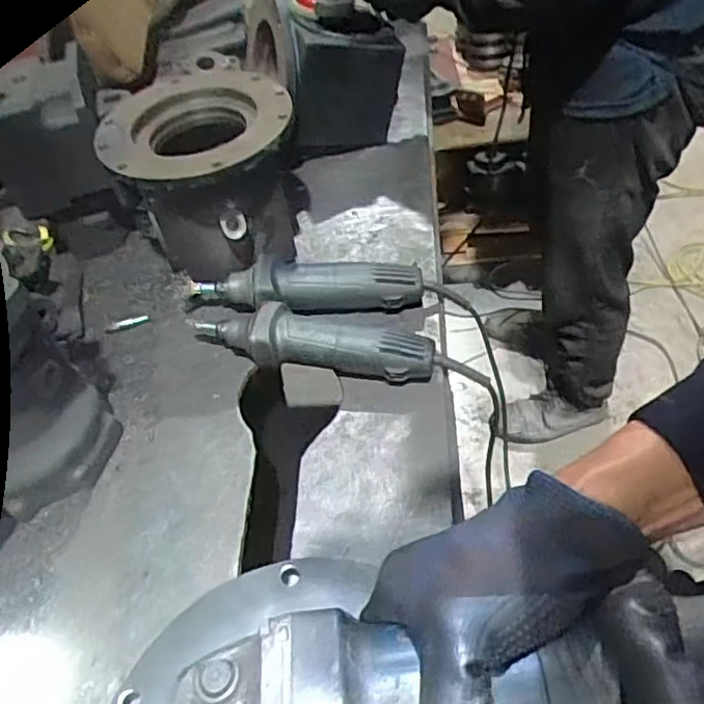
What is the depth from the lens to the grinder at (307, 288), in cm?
77.1
